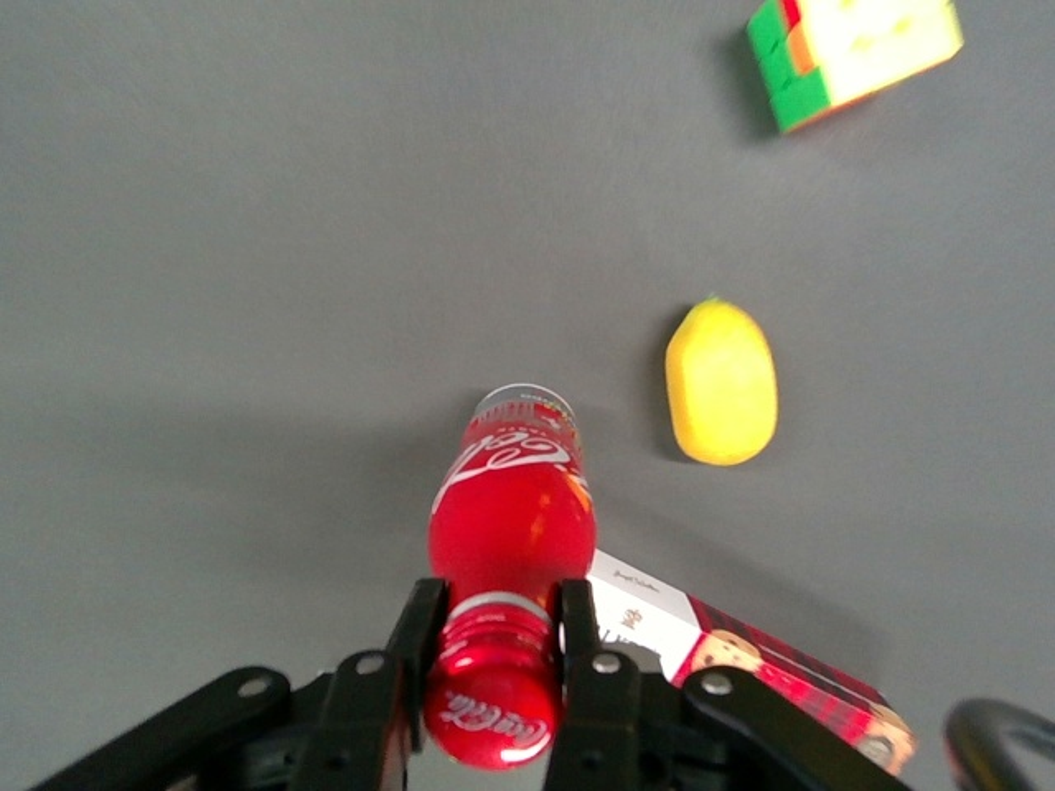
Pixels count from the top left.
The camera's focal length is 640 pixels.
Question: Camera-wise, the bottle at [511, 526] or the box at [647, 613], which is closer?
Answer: the bottle

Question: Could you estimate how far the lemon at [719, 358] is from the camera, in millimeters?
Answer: approx. 299 mm

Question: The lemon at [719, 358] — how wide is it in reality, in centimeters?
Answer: approx. 5.0 cm

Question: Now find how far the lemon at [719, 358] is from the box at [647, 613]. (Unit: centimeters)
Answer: approx. 14.0 cm

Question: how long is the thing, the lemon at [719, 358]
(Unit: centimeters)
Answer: approx. 8.3 cm

